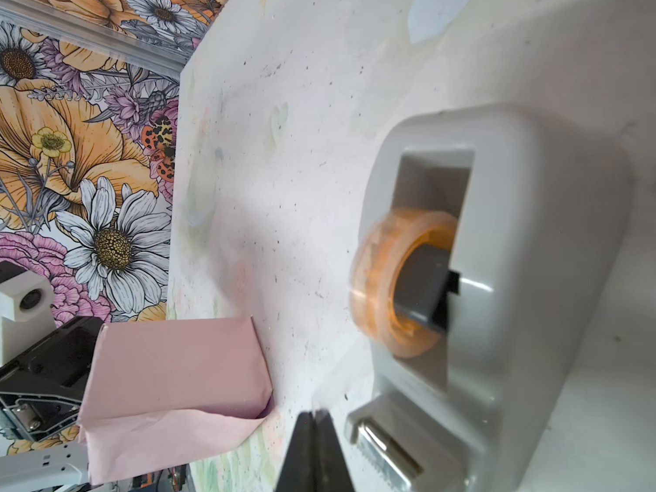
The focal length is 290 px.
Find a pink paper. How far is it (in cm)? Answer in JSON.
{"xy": [179, 383], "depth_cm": 23.4}
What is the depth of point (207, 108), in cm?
48.2
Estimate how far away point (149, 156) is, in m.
0.77
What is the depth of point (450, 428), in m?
0.09
